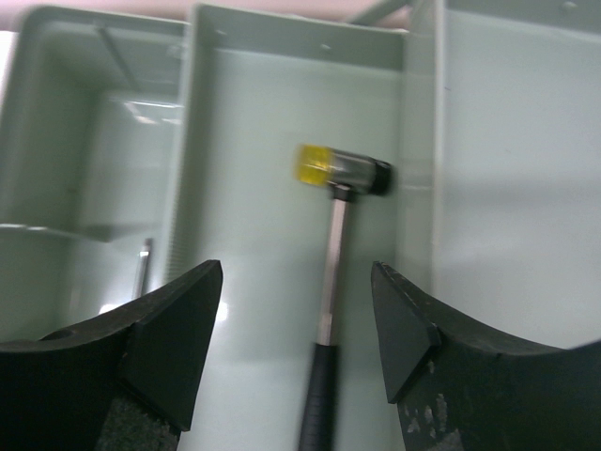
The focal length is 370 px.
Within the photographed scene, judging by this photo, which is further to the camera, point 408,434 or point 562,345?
point 562,345

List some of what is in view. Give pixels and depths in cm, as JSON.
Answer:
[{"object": "hammer", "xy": [329, 272], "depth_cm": 23.3}]

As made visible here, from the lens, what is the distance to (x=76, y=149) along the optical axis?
1.093ft

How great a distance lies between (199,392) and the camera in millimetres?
225

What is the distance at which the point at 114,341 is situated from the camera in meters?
0.072

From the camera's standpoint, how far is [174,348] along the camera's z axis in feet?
0.330

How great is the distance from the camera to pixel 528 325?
7.38 inches

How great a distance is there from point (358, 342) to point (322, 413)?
46 millimetres

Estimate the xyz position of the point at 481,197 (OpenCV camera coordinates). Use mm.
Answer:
(91, -13, 194)

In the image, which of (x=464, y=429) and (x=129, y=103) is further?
(x=129, y=103)

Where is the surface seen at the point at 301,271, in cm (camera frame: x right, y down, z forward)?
(-0.4, 3.1, 23.8)

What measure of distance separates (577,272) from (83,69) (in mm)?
393

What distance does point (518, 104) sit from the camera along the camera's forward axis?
203 mm

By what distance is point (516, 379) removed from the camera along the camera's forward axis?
47 mm

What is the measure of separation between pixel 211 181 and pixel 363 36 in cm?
13.4

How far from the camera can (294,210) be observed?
24.3 centimetres

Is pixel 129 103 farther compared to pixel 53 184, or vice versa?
pixel 129 103

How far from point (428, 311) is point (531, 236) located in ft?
0.443
